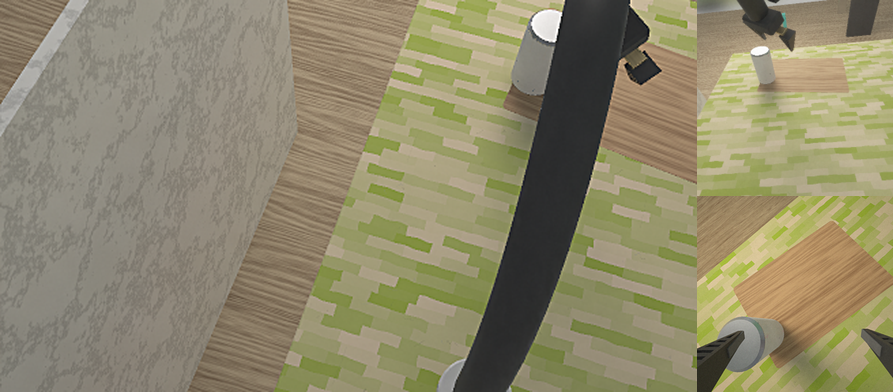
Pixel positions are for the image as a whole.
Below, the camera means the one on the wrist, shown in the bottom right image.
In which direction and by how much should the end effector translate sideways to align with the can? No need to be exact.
0.06 m to the left.
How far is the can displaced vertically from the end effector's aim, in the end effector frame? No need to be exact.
0.03 m down.
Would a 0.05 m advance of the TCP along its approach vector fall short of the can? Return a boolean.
False
